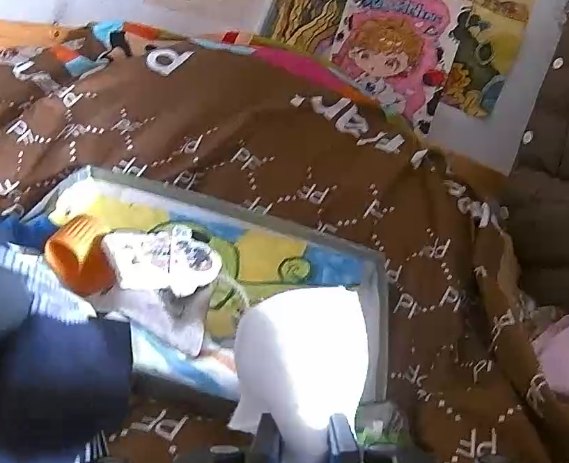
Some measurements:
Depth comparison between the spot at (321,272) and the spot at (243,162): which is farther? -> the spot at (243,162)
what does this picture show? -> a shallow grey-edged tray with a few items in it sits on a brown patterned cloth, with a bright white object in front of it.
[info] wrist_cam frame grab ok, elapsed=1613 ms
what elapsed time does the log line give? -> 1613 ms
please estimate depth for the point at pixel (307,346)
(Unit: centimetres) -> 14 cm
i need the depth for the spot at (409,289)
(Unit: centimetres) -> 54 cm
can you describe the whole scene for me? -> a brown cloth with a pale repeating pattern is spread out, and on it is a tray with a colourful yellow, blue and green inside holding an orange item and some whitish ones. a bright white thing is in front of the tray and something dark blue is at the lower left. behind, there are colourful cartoon pictures against a pale wall.
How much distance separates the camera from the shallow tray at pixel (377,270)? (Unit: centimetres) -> 55 cm
